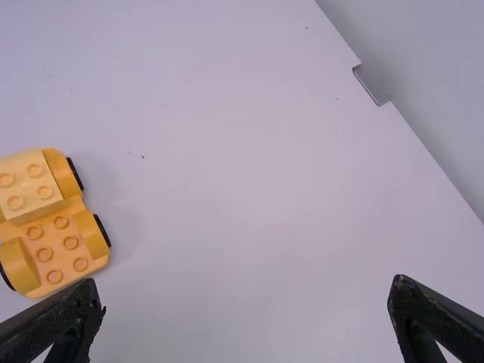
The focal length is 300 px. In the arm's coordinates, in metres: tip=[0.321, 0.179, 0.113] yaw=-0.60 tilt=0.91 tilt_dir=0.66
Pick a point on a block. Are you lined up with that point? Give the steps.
Block: pixel (31, 196)
Where the gripper would land if lowered straight down: (174, 302)
Gap right in the image ≈ -0.099 m
Gap up in the image ≈ 0.060 m
Image right, in the arm's axes = (cos(yaw), sin(yaw)) = (cos(-0.60), sin(-0.60)) = (0.825, -0.565)
Image up, in the arm's axes = (-sin(yaw), cos(yaw)) = (0.565, 0.825)
Move = gap right · image right + gap up · image up = -0.099 · (0.825, -0.565) + 0.060 · (0.565, 0.825) = (-0.048, 0.105) m
Goal = tip + move = (0.321, 0.179) + (-0.048, 0.105) = (0.273, 0.284) m
Distance to move = √((-0.048)² + 0.105²) = 0.115 m
Lined up (within 0.02 m)? 0.115 ≥ 0.02, so no
